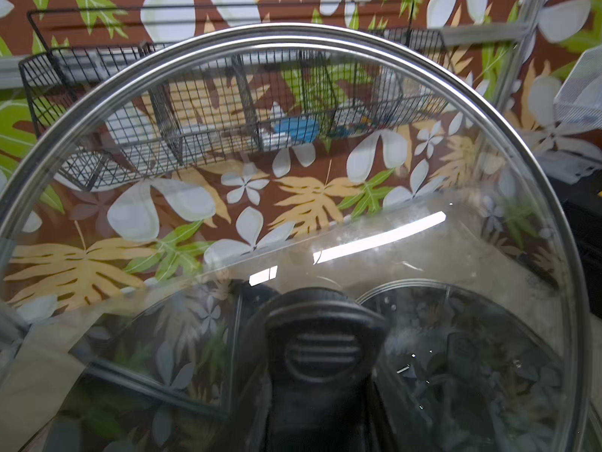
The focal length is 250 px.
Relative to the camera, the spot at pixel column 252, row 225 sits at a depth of 24.4 inches.
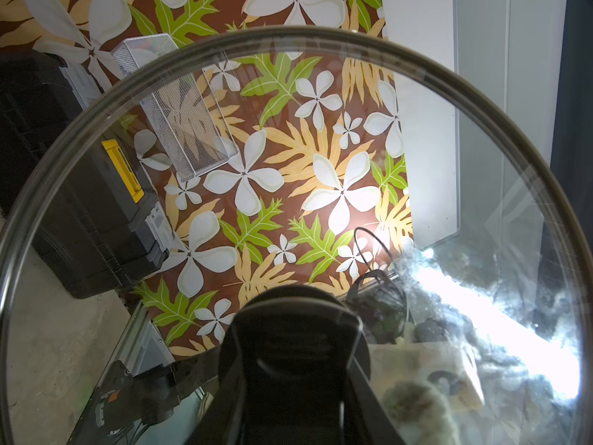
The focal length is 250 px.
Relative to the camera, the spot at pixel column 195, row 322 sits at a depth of 31.5 inches.
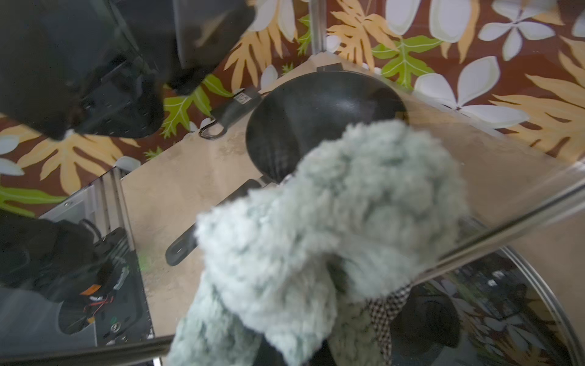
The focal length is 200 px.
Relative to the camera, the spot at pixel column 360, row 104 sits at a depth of 17.9 inches.
